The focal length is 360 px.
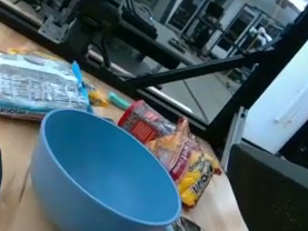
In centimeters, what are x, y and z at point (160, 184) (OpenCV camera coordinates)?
(0.5, 7.0, 38.1)

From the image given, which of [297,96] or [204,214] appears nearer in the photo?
[204,214]

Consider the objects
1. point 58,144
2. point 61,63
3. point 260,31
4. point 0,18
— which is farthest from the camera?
point 260,31

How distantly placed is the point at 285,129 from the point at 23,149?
185.27 inches

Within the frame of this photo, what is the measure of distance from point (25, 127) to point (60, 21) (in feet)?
1.455

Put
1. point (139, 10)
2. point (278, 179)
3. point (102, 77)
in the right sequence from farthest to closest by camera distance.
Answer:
point (139, 10), point (102, 77), point (278, 179)

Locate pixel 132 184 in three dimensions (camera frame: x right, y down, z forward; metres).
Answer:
(-0.025, 0.073, 0.395)

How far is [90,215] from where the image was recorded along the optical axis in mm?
276

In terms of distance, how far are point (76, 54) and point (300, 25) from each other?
448 mm

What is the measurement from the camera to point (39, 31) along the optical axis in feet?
2.294

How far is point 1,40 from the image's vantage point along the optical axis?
598mm

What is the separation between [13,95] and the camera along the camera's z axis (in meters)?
0.397

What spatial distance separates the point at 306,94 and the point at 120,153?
4601 mm

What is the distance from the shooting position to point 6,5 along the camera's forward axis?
0.716 meters

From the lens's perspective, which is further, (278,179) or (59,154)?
(59,154)

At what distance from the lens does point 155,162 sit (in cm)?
39.6

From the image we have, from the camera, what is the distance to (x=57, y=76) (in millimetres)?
471

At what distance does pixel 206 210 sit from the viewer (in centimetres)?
54.7

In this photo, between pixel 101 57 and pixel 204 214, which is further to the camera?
pixel 101 57

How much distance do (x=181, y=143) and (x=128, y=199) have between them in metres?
0.169

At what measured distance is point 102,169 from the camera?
40.2 centimetres

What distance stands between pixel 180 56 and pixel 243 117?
519 mm

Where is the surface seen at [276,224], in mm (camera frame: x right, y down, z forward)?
(28, 26, 94)
